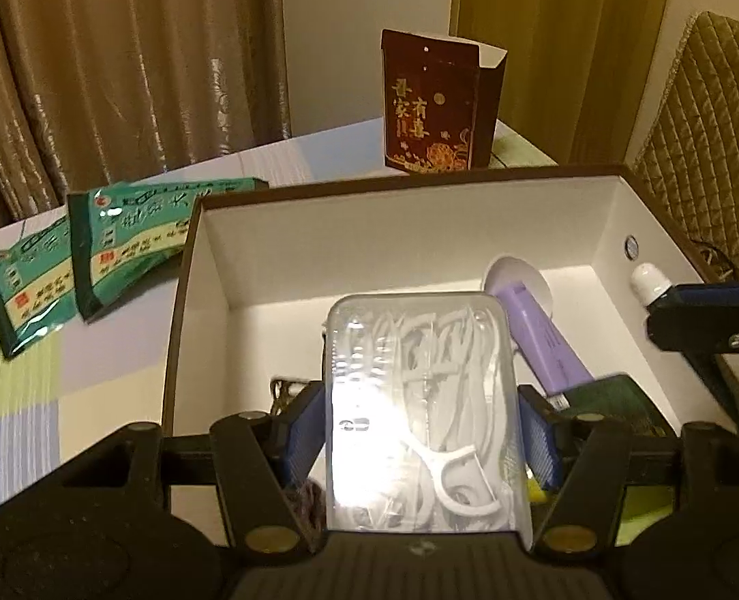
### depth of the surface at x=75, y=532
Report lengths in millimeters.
Somewhere near 58 mm.

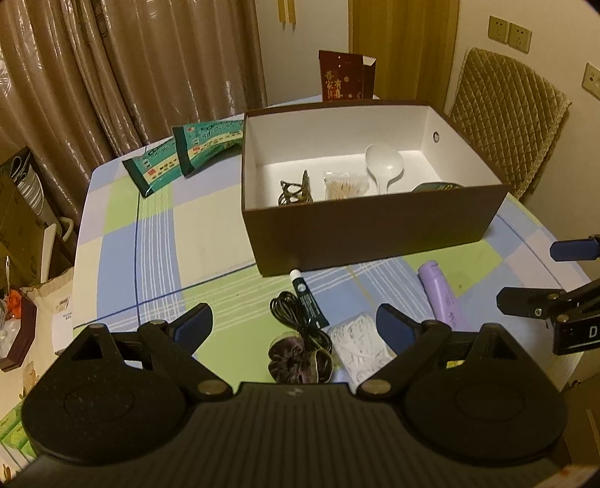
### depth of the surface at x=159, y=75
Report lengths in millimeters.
Somewhere near 1125 mm.

